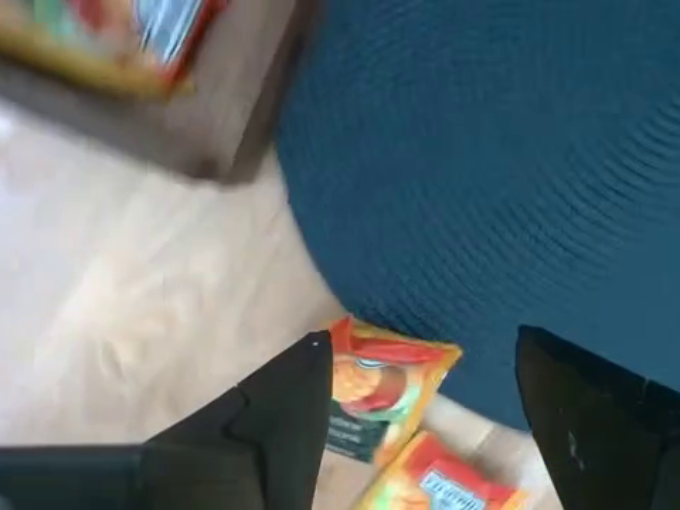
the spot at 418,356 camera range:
184 mm.
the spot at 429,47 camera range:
177 mm.
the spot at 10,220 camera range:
185 mm.
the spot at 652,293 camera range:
199 mm.
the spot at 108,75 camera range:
171 mm.
